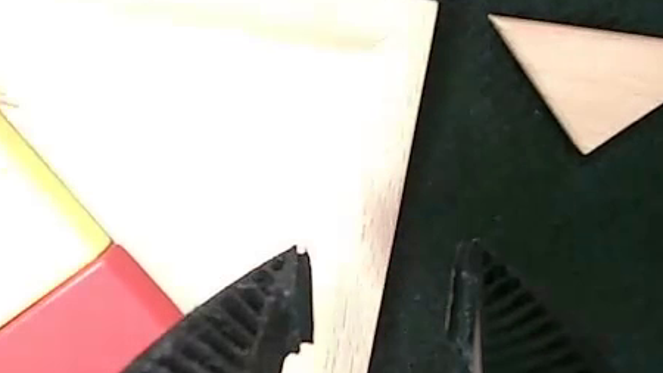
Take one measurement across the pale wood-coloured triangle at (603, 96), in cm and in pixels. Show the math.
Physical size: about 2.3 cm
Endpoints: (596, 148), (612, 31)
Size in the image = sqrt((612 - 596)^2 + (148 - 31)^2) = 118 px
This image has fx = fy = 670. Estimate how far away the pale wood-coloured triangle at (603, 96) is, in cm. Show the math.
Distance from the camera = focal length * physical size / size in the image = 670 * 2.3 / 118 = 13.1 cm
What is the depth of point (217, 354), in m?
0.101
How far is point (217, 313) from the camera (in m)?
0.109
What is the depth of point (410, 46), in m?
0.132
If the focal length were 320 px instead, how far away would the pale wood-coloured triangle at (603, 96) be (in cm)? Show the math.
Distance from the camera = focal length * physical size / size in the image = 320 * 2.3 / 118 = 6.2 cm
